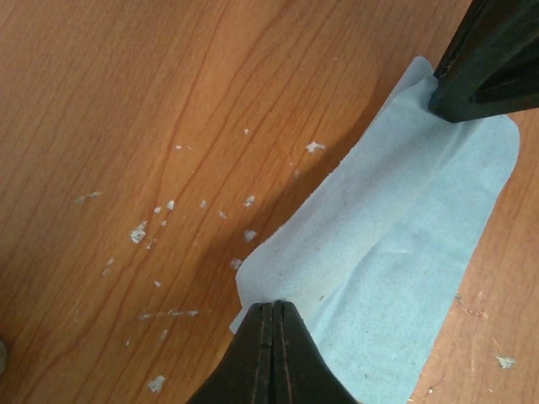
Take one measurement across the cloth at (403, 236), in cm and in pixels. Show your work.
True size ≈ 6.8 cm
Endpoints: (316, 189), (465, 269)
Size in pixels = √((465 - 316)² + (269 - 189)²) = 169 px
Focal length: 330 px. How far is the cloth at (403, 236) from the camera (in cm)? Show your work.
Distance = focal length × true size / size in pixels = 330 × 6.8 / 169 = 13.3 cm
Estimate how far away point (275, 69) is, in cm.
14.4
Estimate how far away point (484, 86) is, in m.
0.12
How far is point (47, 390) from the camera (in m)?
0.12
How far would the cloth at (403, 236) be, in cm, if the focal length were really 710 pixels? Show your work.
Distance = focal length × true size / size in pixels = 710 × 6.8 / 169 = 28.6 cm
